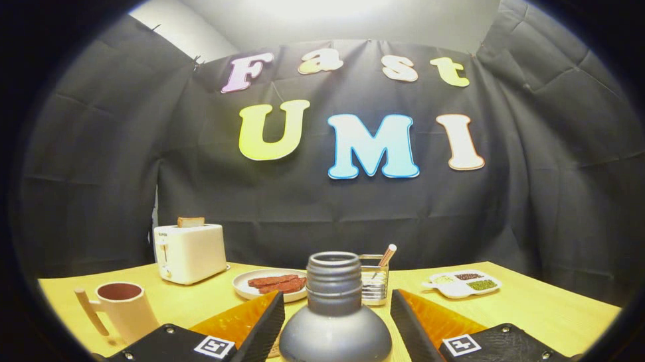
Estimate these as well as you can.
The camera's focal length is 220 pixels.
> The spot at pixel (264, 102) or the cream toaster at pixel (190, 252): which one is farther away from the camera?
The spot at pixel (264, 102) is farther.
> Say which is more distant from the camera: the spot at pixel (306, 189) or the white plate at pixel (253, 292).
The spot at pixel (306, 189) is the farther one.
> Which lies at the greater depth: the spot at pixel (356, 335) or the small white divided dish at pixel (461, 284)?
The small white divided dish at pixel (461, 284) is further.
